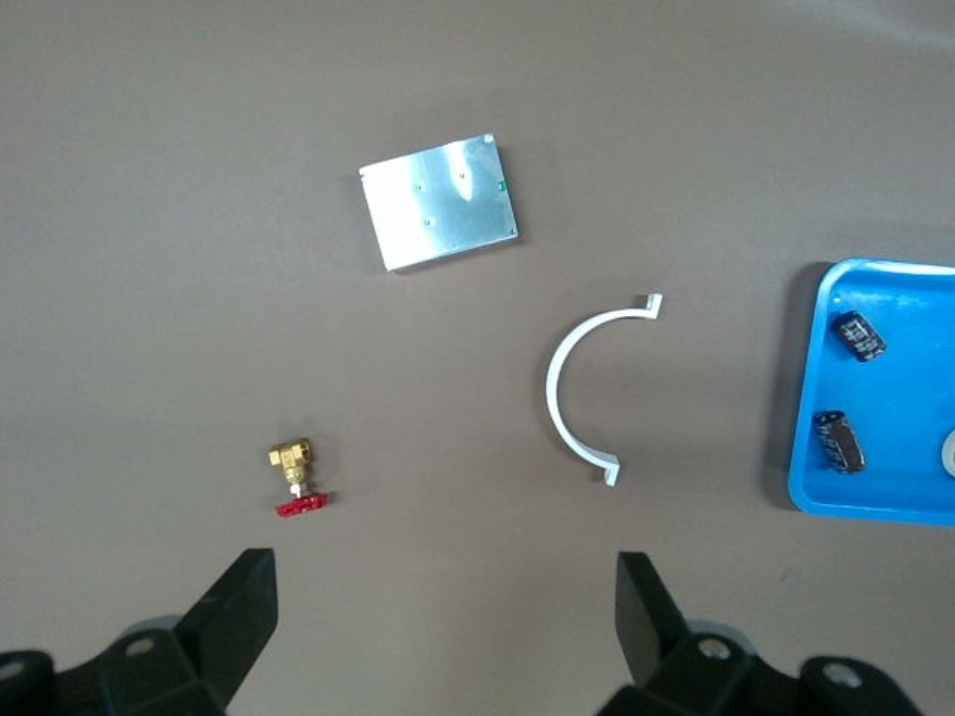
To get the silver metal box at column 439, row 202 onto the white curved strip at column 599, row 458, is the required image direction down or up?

down

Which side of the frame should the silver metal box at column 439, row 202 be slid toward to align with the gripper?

right

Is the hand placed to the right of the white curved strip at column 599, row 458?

no

